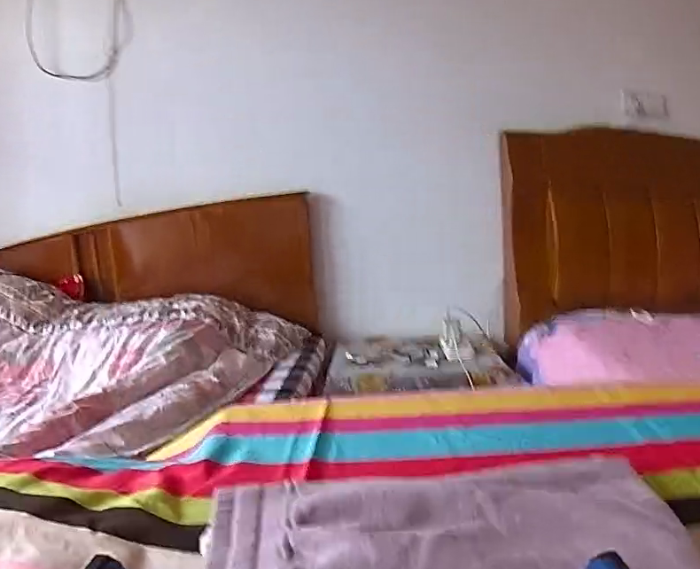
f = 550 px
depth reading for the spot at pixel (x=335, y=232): 5.8 feet
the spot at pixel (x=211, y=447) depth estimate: 1.9 feet
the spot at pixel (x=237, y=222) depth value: 5.7 feet
